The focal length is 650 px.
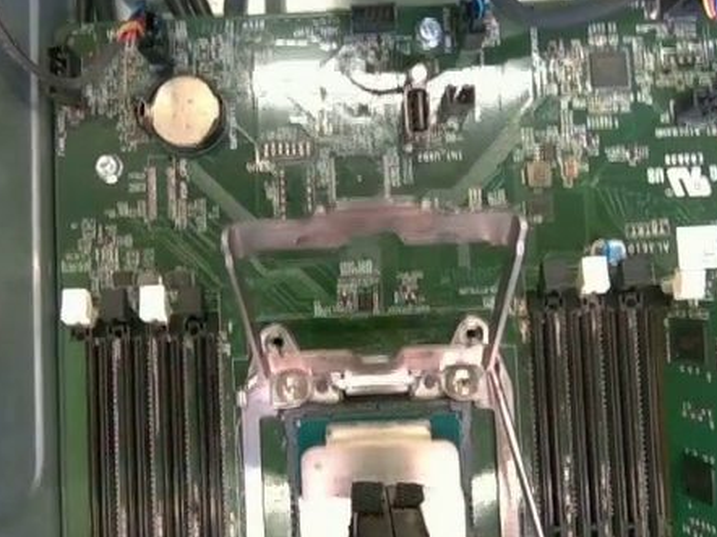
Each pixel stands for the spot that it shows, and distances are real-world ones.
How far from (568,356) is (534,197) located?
0.150ft

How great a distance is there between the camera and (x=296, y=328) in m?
0.182

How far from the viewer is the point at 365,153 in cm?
18.5

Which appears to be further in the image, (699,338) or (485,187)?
(485,187)

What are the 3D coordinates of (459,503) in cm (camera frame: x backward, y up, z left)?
(-17.2, -6.3, -2.7)

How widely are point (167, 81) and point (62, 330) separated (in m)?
0.076

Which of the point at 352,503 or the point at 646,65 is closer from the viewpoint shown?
the point at 352,503

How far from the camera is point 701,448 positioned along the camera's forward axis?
0.161 meters

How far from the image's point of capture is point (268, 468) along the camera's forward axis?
0.585 feet

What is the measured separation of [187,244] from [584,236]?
11.3cm

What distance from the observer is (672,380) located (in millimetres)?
171

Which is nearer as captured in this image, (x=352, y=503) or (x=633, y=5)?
(x=352, y=503)

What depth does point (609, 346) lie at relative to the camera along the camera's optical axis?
179 millimetres

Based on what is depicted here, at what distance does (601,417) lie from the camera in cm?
17.9

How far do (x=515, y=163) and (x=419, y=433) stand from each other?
8.1cm

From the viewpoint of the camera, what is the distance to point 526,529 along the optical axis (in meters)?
0.178

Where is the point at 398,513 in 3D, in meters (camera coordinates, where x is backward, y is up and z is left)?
(-0.145, -0.055, -0.009)

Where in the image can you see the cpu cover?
(377, 231)
